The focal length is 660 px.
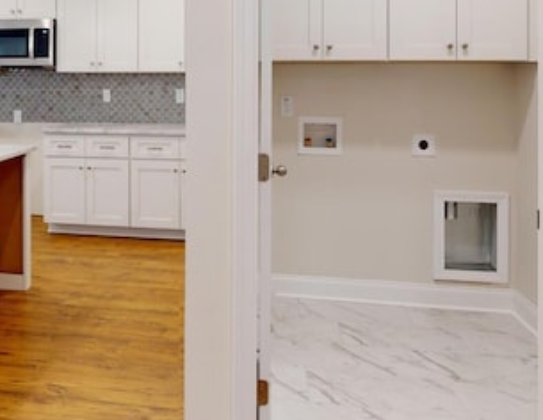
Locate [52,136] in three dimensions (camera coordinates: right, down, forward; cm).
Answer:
(-186, -62, 537)

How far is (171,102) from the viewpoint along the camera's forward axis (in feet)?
19.4

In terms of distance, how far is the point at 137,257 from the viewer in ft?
16.2

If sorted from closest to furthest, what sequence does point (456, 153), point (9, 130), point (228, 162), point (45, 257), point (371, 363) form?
point (228, 162)
point (371, 363)
point (456, 153)
point (45, 257)
point (9, 130)

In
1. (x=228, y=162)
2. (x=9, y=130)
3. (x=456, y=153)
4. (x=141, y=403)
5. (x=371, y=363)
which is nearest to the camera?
(x=228, y=162)

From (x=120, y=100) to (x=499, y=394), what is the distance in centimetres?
409

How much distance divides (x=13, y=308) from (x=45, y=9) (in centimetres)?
296

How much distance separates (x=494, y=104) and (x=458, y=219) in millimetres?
663

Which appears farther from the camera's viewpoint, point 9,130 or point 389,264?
point 9,130

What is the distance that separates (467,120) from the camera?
3790mm

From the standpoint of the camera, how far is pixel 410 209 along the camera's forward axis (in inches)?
153

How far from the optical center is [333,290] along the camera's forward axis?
3.97m

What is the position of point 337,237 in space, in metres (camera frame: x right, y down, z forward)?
(0.35, 0.15, 3.92)

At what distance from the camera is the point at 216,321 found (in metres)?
1.98

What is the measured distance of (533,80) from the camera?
11.4ft

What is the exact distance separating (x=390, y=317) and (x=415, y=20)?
1.57 meters

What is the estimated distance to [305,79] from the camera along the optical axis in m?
3.77

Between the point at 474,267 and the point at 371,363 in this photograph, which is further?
the point at 474,267

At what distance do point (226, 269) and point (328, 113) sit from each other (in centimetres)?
203

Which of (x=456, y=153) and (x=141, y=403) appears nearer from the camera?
(x=141, y=403)

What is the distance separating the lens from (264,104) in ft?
6.70

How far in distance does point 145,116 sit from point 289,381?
3.58m

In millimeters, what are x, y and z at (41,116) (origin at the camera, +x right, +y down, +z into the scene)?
(-2164, -872, 5937)
